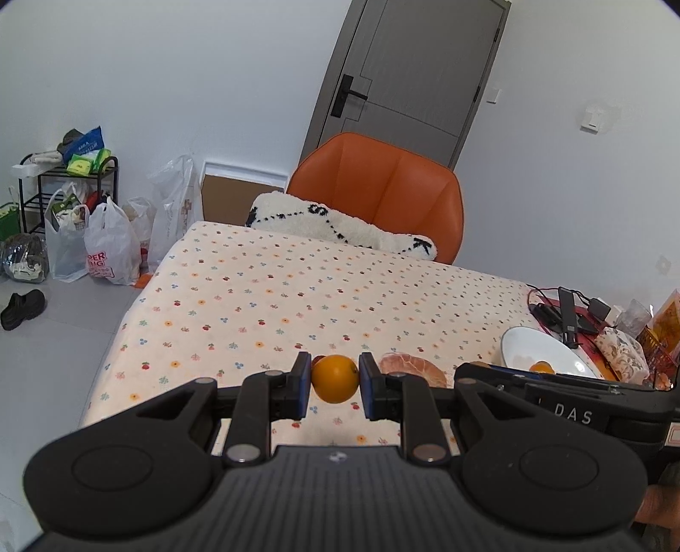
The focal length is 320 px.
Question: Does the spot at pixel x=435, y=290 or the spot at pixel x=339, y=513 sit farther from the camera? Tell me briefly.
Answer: Looks like the spot at pixel x=435, y=290.

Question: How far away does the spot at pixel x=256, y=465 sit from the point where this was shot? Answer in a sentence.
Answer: That's 56mm.

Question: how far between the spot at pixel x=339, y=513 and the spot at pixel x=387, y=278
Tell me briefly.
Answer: Roughly 437mm in a straight line.

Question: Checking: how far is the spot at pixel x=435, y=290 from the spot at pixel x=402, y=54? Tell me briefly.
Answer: Roughly 1489mm in a straight line.

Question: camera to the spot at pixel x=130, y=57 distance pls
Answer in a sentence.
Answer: Its depth is about 1058mm.

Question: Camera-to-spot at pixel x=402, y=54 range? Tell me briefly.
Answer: Estimated at 1356mm.

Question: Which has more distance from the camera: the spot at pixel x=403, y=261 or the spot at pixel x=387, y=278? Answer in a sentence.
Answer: I think the spot at pixel x=403, y=261.

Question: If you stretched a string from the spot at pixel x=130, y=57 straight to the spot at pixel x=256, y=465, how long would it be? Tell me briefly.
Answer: 1852mm or so.

